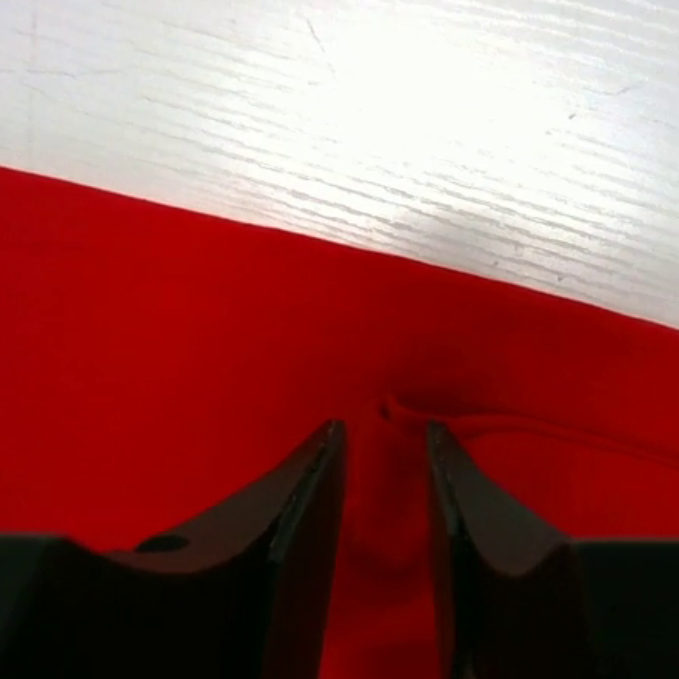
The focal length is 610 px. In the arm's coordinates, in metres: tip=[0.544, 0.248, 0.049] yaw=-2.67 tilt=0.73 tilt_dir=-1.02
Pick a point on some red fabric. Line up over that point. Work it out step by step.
Red fabric: pixel (127, 357)
Spot straight below the gripper: (394, 412)
Gap right in the image: about -0.079 m
Gap up in the image: about 0.014 m
Image right, in the arm's axes = (cos(yaw), sin(yaw)) = (cos(-2.67), sin(-2.67)) = (-0.891, -0.454)
Image up, in the arm's axes = (-sin(yaw), cos(yaw)) = (0.454, -0.891)
Move = gap right * image right + gap up * image up = -0.079 * (-0.891, -0.454) + 0.014 * (0.454, -0.891) = (0.077, 0.023) m
Goal = tip + move = (0.544, 0.248) + (0.077, 0.023) = (0.621, 0.271) m
Distance to move = sqrt(0.077^2 + 0.023^2) = 0.080 m
Lined up already (within 0.02 m)? 0.080 >= 0.02, so no
